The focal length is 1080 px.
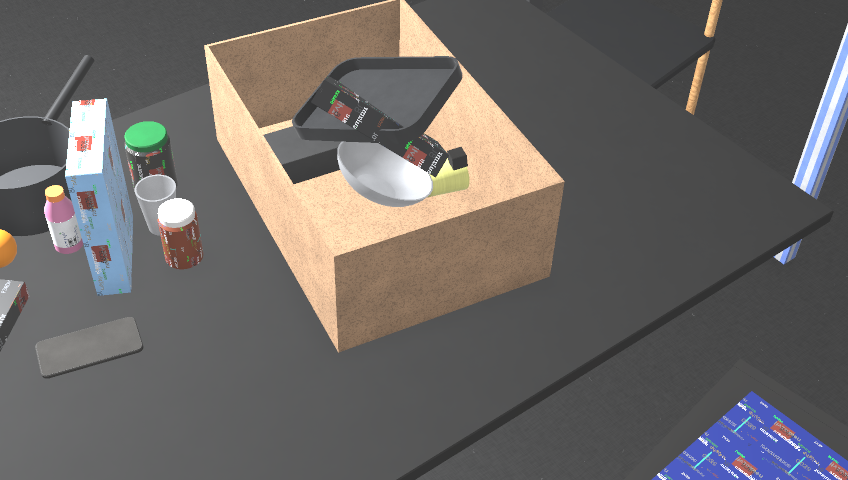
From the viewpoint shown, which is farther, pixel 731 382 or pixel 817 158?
pixel 817 158

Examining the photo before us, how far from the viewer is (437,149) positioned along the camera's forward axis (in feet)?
5.841

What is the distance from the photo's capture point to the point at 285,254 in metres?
1.884

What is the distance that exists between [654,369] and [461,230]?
1331 mm

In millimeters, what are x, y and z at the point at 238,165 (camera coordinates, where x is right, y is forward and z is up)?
(-346, 2018, 139)

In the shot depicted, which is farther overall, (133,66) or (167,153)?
(133,66)

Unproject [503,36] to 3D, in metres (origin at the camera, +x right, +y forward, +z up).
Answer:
(0.177, 2.411, 0.454)

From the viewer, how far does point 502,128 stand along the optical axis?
1.864 meters

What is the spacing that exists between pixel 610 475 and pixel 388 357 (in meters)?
1.074

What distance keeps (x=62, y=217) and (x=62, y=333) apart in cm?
20.5

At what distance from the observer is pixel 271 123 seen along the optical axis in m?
2.157

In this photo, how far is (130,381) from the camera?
1696mm

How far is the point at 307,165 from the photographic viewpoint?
2019 mm

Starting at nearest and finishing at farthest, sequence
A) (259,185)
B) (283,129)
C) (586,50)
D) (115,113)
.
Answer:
(259,185), (283,129), (586,50), (115,113)

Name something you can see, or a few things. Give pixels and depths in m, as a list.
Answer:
- bowl (382, 174): 1.959 m
- jar (149, 151): 1.916 m

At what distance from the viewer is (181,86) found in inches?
144.96

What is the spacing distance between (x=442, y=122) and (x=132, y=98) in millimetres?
1852

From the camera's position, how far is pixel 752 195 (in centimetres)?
205.0
